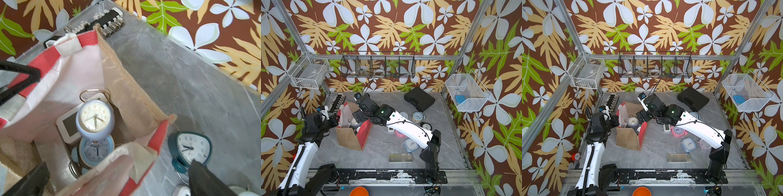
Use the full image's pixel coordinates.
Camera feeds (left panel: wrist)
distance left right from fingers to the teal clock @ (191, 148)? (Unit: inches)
Something like 7.1 inches to the right.
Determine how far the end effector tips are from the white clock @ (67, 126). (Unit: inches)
The fingertips are 11.2 inches from the white clock @ (67, 126).
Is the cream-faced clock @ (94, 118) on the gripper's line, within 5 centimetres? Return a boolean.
False
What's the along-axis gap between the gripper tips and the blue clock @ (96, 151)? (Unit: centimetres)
It's 17.0 centimetres.
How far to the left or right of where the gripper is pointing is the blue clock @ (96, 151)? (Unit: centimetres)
4.4 centimetres to the left or so.
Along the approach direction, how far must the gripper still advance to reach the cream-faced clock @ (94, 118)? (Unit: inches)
7.5 inches more.
